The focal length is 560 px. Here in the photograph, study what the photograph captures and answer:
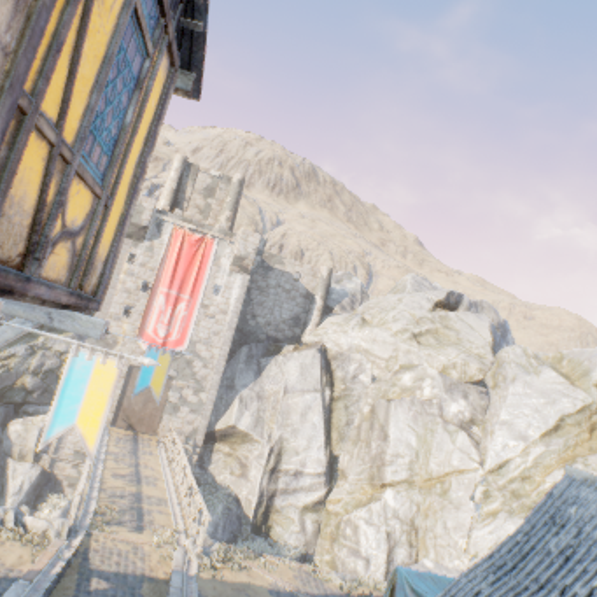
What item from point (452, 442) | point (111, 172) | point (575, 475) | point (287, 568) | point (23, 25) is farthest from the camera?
point (452, 442)

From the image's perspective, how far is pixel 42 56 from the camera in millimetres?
3089

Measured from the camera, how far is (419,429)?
34.5 metres

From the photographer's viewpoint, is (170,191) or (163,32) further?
(170,191)

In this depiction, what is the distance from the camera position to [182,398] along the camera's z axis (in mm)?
37213

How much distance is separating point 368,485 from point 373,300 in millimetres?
15408

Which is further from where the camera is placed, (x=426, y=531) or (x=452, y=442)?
(x=452, y=442)

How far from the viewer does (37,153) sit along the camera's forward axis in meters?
3.42

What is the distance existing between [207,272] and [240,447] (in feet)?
38.8

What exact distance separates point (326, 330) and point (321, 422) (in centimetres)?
725

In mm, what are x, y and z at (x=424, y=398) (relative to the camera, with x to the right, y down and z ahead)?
(7833, 6097, 36038)

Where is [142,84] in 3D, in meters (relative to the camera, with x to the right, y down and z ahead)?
(-1.48, -2.03, 5.11)

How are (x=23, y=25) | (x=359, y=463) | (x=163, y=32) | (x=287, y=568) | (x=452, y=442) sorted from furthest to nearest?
(x=359, y=463), (x=452, y=442), (x=287, y=568), (x=163, y=32), (x=23, y=25)

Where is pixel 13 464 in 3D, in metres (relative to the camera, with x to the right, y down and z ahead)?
(-16.86, 9.68, 33.31)

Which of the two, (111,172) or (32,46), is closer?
(32,46)

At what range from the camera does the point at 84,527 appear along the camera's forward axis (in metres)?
18.5

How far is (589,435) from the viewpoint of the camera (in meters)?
31.9

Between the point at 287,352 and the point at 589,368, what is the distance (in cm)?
1917

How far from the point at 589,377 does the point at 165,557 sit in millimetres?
26052

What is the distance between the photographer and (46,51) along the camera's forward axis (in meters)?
3.11

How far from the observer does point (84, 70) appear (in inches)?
148

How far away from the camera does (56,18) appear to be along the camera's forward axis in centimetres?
311

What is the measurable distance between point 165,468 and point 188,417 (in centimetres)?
804
